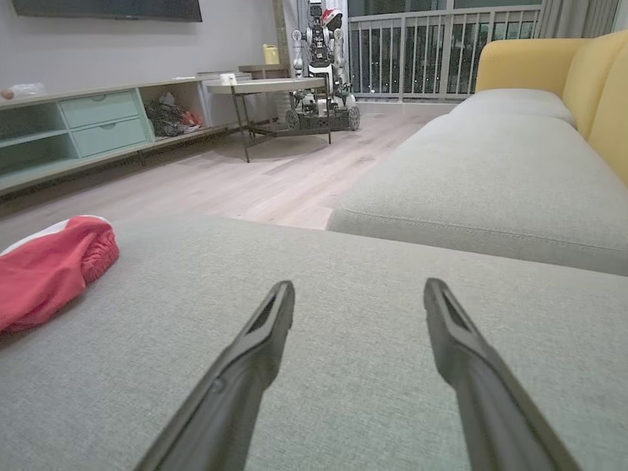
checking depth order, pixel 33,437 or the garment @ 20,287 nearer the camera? pixel 33,437
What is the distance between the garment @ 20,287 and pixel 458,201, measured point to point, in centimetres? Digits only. 56.4
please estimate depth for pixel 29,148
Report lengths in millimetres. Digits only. 1924
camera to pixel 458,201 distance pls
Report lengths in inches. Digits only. 20.9
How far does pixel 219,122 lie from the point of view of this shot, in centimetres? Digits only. 268.9
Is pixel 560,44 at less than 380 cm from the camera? Yes.
